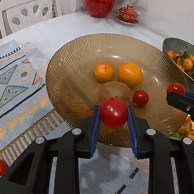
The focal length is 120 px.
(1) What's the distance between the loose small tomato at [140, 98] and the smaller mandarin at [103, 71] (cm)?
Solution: 9.3 centimetres
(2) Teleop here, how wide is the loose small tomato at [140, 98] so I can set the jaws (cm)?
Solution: 3.3 centimetres
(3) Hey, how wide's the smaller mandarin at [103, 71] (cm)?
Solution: 4.3 centimetres
